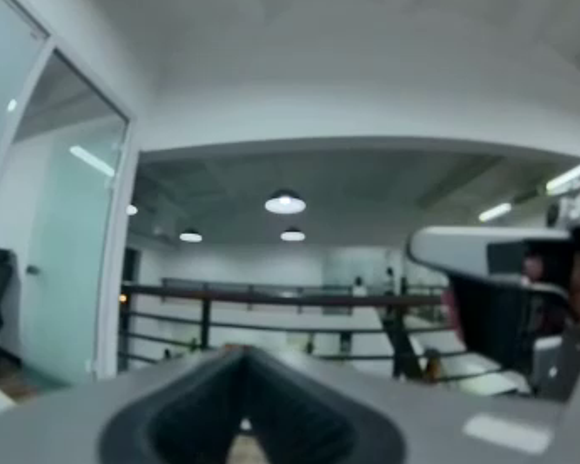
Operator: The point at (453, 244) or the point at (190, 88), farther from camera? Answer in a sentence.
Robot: It would be the point at (190, 88).
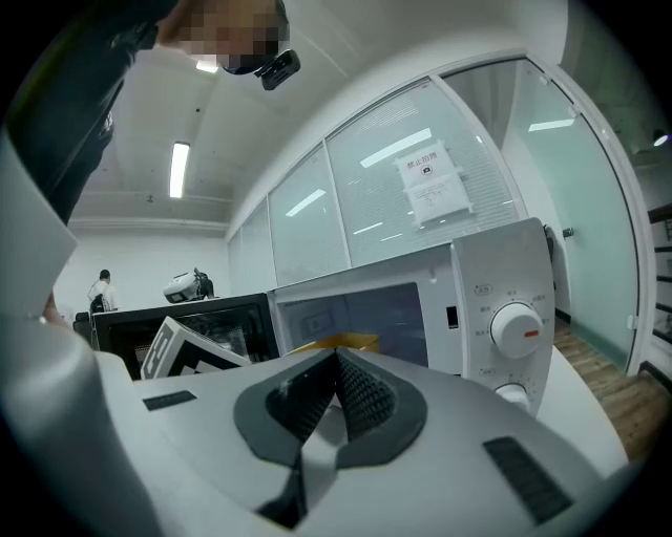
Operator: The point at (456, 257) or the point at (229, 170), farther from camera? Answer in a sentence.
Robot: It would be the point at (229, 170).
